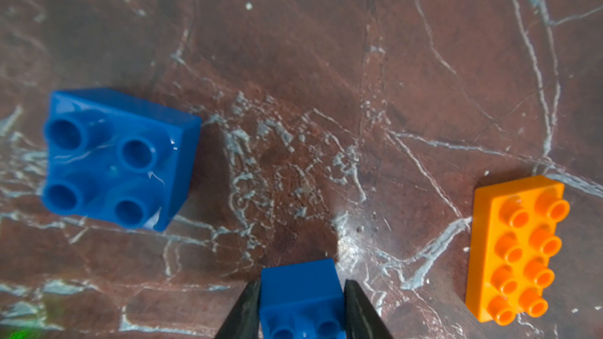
Question: If you flipped this picture across its horizontal axis, on which side of the small blue lego brick seen at (120, 142) would the orange brick seen at (521, 208) be: right or left?
Answer: Right.

Question: If this scene were split into depth-ordered layers for compositing, would the layer for the orange brick seen at (521, 208) sit above the layer for the small blue lego brick seen at (120, 142)?
Answer: No.

Question: In a mirror-image copy of this picture, where would the orange brick seen at (521, 208) be relative to the small blue lego brick seen at (120, 142): left or right?
Answer: Left.

